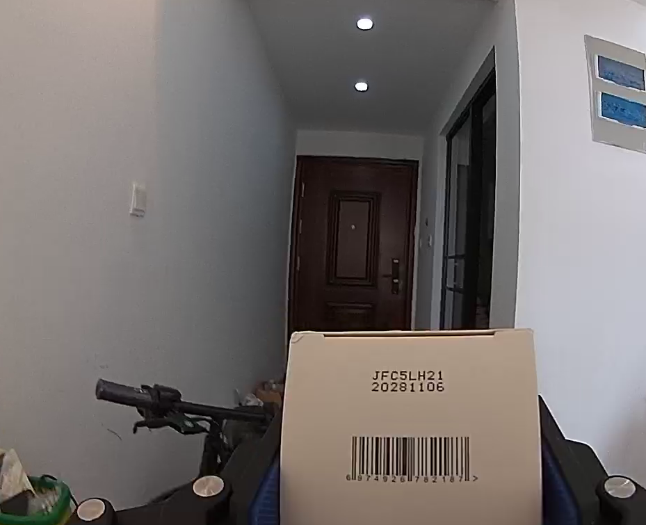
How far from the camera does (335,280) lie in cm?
417.2

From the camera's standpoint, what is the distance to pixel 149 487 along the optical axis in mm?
1248

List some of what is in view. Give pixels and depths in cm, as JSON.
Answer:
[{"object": "upright white box", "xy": [409, 448], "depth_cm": 8.2}]

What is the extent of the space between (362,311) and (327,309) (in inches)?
13.68

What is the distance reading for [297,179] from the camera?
4.230 metres

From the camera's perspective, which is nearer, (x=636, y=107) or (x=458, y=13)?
(x=636, y=107)

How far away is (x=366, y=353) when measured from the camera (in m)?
0.094

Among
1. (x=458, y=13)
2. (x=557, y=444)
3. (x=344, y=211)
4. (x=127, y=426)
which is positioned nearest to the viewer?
(x=557, y=444)

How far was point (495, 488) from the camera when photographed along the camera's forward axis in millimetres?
73

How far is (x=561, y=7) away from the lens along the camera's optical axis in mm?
1384

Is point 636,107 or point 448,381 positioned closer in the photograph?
point 448,381

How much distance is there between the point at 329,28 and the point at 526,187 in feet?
5.061

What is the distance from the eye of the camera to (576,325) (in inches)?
53.92

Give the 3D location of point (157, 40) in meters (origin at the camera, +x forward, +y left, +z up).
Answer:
(1.195, 0.575, 0.716)

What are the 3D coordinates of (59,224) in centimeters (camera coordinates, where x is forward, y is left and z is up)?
(87.8, 63.7, 9.9)

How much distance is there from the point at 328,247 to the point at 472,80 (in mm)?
2340

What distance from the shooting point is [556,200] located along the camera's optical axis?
138.4 centimetres

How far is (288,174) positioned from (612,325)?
3.107 metres
